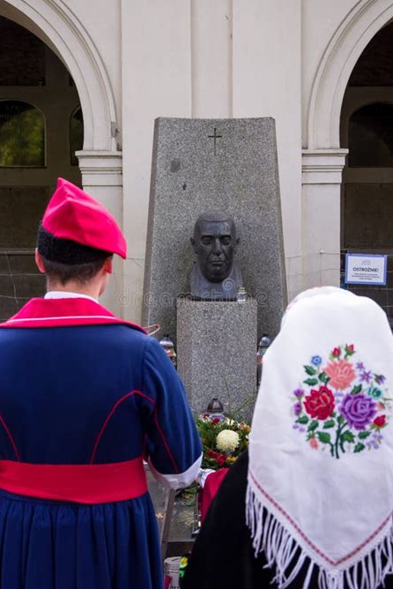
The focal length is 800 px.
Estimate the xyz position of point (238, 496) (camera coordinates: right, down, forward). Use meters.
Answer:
(0.10, 0.49, 1.96)

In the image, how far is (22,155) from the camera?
1447 centimetres

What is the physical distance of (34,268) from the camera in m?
13.8

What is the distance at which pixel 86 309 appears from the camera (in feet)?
6.76

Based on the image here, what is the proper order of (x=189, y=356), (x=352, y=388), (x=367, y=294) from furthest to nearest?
(x=367, y=294) > (x=189, y=356) > (x=352, y=388)

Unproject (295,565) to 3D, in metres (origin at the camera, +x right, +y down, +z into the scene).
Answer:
(0.23, 0.64, 1.88)

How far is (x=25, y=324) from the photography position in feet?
6.87

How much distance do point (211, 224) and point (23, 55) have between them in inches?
364

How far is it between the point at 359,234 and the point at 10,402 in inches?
519

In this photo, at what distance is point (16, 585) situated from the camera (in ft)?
6.86

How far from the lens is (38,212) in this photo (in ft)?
47.1

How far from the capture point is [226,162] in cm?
707

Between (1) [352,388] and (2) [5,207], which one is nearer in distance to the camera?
(1) [352,388]

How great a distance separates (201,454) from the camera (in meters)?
2.25

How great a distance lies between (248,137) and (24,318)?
17.2 ft

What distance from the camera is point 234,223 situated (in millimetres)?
6729

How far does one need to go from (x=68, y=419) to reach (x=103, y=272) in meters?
0.39

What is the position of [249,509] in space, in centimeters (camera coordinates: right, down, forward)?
(13, 51, 191)

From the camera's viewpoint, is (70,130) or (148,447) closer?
(148,447)

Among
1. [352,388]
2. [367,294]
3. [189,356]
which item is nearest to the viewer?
[352,388]

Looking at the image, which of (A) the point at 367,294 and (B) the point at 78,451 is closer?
(B) the point at 78,451

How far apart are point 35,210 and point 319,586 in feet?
42.8

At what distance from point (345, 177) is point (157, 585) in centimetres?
1325
